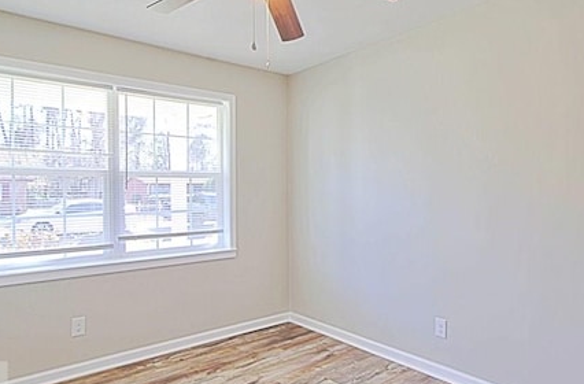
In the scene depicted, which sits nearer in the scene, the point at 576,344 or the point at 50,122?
the point at 576,344

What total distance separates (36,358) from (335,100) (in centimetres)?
284

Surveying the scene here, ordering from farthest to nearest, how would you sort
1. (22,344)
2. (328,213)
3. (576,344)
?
(328,213) > (22,344) > (576,344)

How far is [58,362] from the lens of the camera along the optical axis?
122 inches

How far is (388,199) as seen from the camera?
3313 millimetres

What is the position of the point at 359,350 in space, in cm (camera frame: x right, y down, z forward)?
(54, 125, 350)

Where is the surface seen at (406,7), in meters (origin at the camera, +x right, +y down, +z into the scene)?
(0.71, -1.13, 2.74)

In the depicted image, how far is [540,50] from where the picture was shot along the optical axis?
2.40m

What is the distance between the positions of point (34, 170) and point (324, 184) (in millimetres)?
2139

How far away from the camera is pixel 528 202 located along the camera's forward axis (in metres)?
2.46

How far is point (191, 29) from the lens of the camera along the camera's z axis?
3.15 meters

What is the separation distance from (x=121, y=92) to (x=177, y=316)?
1.77 m

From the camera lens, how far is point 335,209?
3.81 m

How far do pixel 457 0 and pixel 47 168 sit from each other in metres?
2.84

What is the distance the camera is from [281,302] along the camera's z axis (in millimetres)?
4293

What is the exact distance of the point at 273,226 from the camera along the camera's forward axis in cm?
426

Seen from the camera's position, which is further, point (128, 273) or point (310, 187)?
point (310, 187)

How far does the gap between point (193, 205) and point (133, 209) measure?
1.67 feet

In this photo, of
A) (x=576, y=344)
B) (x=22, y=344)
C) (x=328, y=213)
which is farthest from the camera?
(x=328, y=213)

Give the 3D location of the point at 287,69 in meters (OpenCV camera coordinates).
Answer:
(-0.04, -1.11, 4.10)

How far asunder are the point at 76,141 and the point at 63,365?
1520mm

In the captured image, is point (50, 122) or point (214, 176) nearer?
point (50, 122)

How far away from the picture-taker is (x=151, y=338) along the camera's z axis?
3513mm
